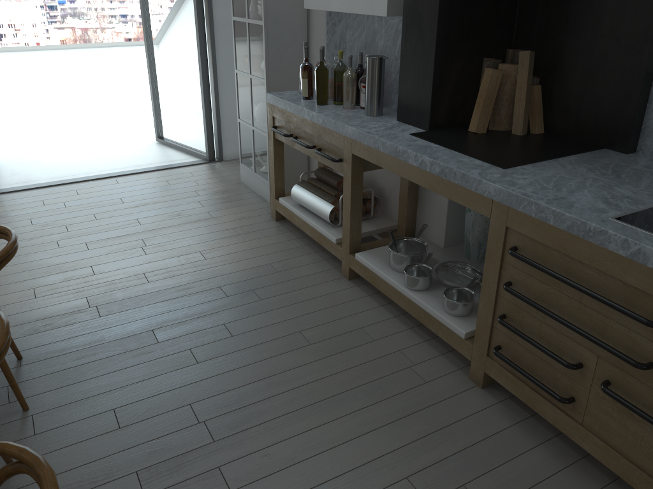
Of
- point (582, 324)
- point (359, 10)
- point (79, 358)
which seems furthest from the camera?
point (359, 10)

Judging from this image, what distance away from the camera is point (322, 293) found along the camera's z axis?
11.0 ft

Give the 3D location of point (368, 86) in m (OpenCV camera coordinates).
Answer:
(0.24, -0.82, 3.30)

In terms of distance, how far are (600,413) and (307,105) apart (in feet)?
7.98

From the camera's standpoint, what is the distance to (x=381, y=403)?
2.49 metres

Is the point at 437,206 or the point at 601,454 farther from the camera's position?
the point at 437,206

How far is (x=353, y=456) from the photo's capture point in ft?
7.25

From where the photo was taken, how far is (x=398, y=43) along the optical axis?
3381mm

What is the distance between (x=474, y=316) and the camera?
274cm

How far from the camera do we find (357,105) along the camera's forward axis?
3622 millimetres

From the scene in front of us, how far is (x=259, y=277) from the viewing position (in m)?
3.53

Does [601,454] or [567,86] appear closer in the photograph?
[601,454]

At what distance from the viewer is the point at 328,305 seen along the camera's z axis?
323 cm

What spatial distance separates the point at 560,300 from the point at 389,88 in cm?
191

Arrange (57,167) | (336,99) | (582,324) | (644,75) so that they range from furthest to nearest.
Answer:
1. (57,167)
2. (336,99)
3. (644,75)
4. (582,324)

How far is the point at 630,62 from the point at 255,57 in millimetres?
19175

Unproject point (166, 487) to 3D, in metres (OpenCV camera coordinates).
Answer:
(-0.59, 0.95, 2.07)

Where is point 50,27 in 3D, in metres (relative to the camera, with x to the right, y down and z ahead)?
(-9.25, -6.72, 18.92)

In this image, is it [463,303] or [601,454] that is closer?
[601,454]

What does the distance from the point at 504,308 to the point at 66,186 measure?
162 inches

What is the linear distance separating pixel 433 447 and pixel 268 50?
3.07m

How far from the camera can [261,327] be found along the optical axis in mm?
3025

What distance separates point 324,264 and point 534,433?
173cm
